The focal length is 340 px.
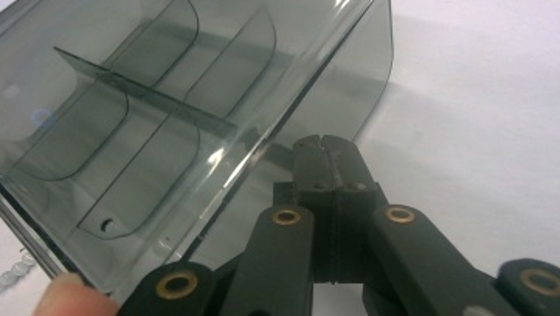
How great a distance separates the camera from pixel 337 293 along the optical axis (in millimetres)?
106

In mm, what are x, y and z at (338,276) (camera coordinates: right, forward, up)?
(14, 80, -29)

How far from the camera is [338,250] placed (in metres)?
0.079

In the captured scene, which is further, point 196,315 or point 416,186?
point 416,186

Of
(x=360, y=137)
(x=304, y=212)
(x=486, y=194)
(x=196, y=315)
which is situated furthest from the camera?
(x=360, y=137)

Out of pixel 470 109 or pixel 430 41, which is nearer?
pixel 470 109

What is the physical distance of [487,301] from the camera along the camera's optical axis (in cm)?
4.9

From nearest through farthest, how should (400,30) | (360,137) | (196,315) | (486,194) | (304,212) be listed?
1. (196,315)
2. (304,212)
3. (486,194)
4. (360,137)
5. (400,30)

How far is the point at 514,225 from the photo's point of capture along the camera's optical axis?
9.9 cm

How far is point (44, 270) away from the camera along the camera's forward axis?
0.483 feet

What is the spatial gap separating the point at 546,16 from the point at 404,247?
0.135m

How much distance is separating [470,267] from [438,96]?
9.2 cm

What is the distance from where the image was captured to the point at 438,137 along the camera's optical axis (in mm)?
123

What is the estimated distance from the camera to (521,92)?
120 millimetres

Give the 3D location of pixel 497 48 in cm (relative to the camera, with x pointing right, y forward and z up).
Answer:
(8.9, 13.4, 4.5)

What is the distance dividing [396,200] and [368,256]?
0.147 ft

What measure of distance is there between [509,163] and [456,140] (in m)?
0.019

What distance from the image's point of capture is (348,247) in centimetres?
7.9

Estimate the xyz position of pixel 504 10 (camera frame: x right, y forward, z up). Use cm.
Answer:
(9.8, 14.2, 6.5)

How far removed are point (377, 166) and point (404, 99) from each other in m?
0.033

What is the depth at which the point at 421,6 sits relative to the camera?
16.0cm

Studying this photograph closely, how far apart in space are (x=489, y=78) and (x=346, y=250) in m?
0.098
